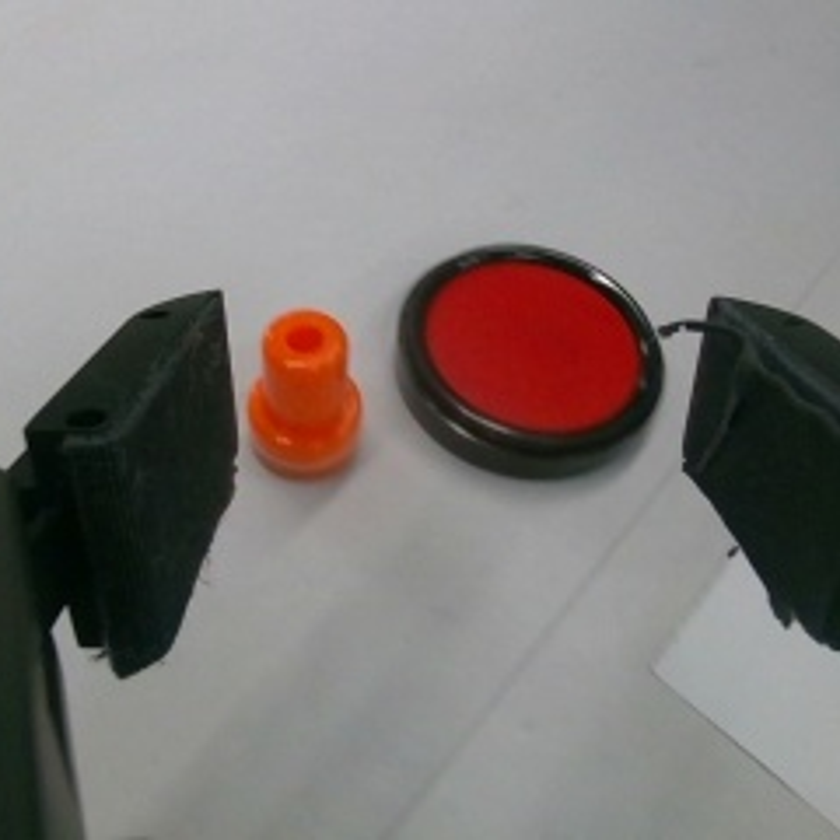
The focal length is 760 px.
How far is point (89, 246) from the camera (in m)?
0.207
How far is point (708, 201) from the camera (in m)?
0.255
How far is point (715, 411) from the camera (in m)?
0.107
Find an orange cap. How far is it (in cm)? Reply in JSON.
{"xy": [306, 397], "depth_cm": 16.2}
